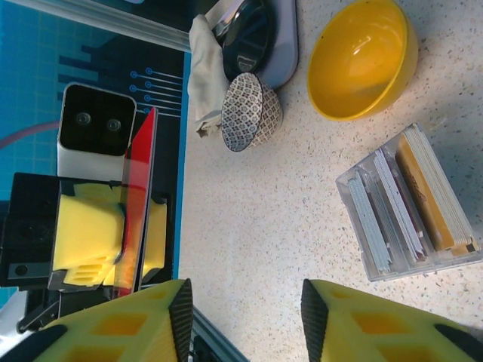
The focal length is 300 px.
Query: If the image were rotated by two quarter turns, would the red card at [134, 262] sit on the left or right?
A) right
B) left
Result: A) right
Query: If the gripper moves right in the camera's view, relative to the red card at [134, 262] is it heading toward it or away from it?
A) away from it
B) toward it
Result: A) away from it
